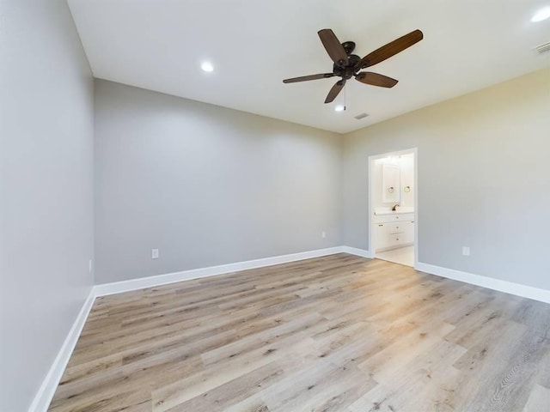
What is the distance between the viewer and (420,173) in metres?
3.70

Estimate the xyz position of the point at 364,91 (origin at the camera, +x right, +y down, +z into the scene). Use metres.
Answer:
(1.24, -1.59, 3.10)

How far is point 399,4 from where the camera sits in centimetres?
176

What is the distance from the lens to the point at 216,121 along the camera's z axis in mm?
3551

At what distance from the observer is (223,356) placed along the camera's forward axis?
5.50 feet

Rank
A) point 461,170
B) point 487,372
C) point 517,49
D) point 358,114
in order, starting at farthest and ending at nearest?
point 358,114, point 461,170, point 517,49, point 487,372

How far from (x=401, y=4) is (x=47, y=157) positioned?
2748 mm

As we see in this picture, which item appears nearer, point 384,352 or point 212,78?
point 384,352

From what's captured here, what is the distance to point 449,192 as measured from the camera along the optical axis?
3.38 meters

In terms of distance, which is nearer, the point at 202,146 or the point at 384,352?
the point at 384,352

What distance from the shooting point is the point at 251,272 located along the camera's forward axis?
12.1 feet

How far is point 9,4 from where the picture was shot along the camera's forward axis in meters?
0.97

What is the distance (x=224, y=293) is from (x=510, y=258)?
143 inches

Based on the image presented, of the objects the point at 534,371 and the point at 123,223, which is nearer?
the point at 534,371

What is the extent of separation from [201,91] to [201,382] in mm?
3243

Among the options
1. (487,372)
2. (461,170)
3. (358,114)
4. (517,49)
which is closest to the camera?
(487,372)

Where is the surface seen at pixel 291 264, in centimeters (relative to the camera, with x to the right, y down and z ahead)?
(31, 108, 412)

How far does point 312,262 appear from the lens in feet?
14.0

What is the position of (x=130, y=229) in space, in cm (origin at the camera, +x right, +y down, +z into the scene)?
(-191, 31, 295)

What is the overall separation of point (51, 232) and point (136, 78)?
7.42 feet

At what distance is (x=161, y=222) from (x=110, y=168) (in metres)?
0.92

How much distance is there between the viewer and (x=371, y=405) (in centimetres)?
126

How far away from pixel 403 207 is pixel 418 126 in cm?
261
